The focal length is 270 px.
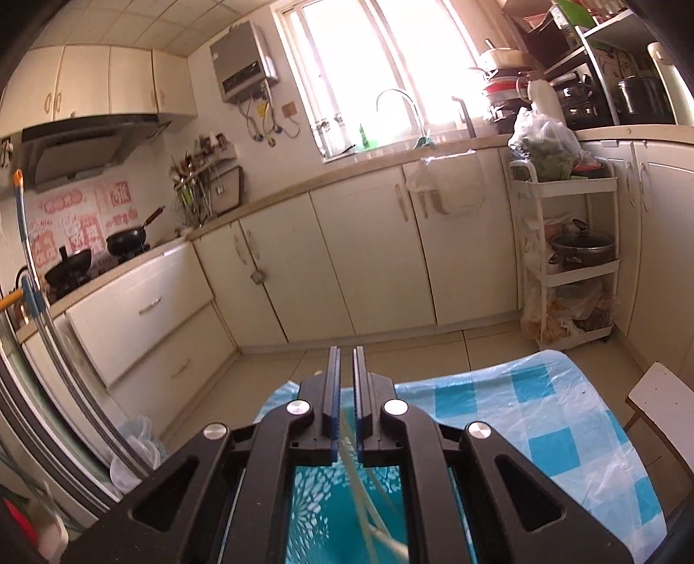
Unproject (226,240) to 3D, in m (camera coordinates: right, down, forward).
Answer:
(-0.569, -0.240, 1.157)

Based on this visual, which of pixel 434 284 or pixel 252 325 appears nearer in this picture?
pixel 434 284

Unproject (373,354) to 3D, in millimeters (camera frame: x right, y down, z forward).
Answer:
(117, 282, 1165)

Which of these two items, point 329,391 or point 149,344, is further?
point 149,344

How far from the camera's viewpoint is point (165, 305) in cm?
100.9

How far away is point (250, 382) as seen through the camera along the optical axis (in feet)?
4.004

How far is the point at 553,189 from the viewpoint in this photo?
534mm

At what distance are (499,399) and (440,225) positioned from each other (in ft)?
2.453

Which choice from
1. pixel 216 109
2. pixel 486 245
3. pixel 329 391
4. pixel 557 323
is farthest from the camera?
pixel 216 109

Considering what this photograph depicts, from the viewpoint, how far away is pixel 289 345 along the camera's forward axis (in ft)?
4.452

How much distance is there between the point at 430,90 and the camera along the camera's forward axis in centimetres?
111.9

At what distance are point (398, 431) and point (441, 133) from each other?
1.515 m

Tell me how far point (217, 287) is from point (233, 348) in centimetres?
37.9

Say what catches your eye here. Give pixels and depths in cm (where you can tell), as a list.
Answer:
- white shelf trolley [568,260]: 62.2 cm
- basket [321,516]: 19.6 cm
- white chair [659,404]

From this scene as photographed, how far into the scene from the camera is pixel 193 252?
1.206 metres

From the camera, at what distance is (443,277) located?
99.4 cm

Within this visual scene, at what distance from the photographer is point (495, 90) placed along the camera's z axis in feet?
2.630

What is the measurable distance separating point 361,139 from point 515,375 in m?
1.454
